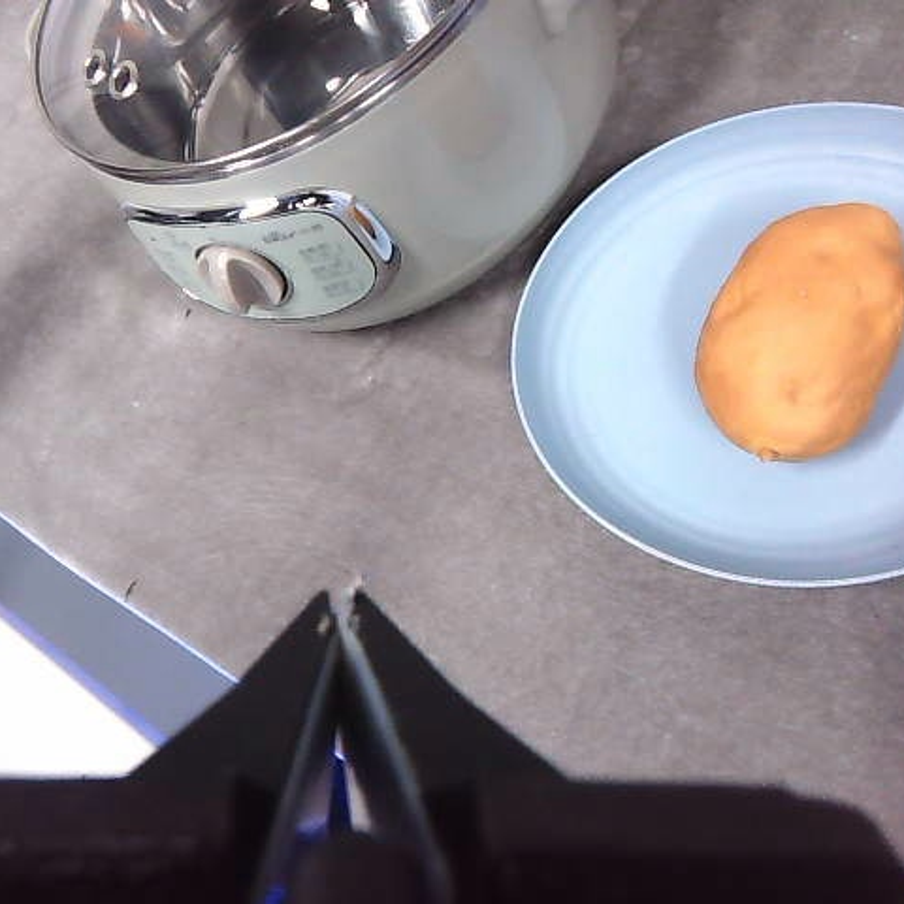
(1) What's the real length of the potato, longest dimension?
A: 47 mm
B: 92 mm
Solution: B
